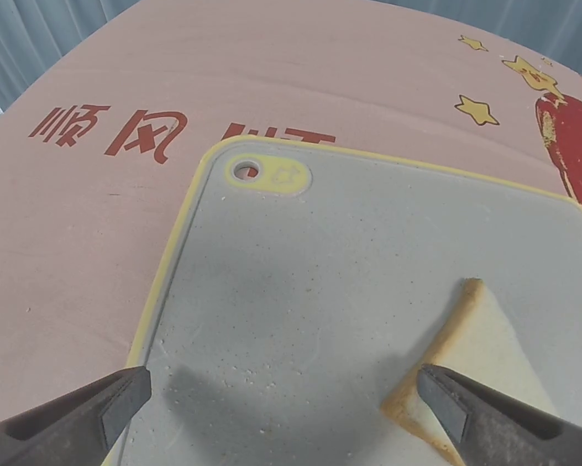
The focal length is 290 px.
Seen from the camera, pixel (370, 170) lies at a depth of 15.3 cm.
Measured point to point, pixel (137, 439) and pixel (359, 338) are 9.6 cm apart.
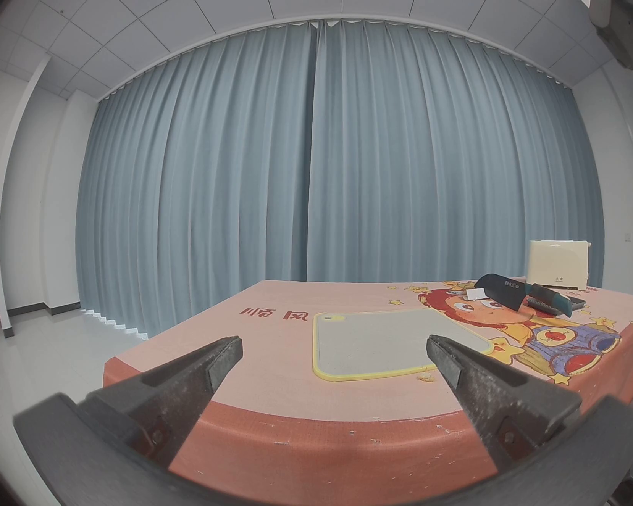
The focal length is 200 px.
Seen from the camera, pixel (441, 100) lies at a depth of 104.0 cm.
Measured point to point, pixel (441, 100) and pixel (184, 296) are 241.7 cm apart.
